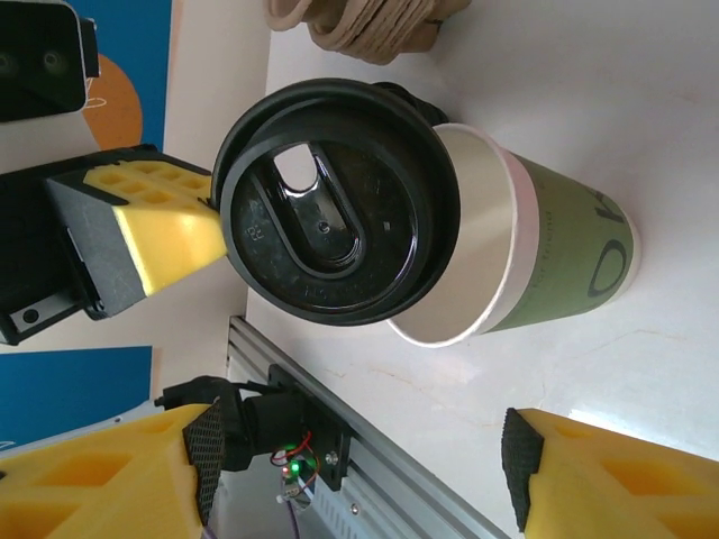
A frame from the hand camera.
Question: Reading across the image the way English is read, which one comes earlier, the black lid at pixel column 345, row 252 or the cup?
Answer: the black lid

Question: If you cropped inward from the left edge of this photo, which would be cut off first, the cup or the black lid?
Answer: the black lid

